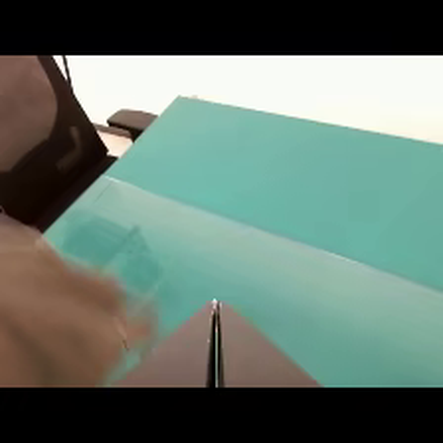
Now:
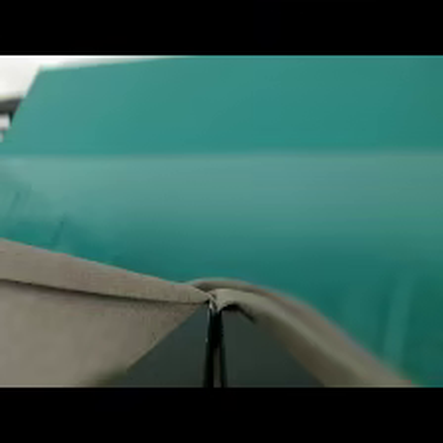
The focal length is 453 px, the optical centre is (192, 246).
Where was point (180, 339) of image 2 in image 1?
on the gripper
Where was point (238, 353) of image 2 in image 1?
on the gripper
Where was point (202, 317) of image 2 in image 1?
on the gripper
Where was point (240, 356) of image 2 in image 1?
on the gripper
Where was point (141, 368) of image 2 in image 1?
on the gripper
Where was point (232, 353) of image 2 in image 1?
on the gripper
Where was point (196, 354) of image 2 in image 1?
on the gripper
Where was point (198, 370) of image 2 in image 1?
on the gripper
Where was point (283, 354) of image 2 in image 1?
on the gripper
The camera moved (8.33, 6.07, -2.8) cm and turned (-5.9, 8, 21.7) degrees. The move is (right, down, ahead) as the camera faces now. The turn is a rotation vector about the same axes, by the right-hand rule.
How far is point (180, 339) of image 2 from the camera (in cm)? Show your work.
Same point in image 1: it moves with the camera, so can't triangulate
Depth by eye ≈ 13.1 cm
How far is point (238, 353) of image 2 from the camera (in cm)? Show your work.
Same point in image 1: it moves with the camera, so can't triangulate
Depth by eye ≈ 12.1 cm
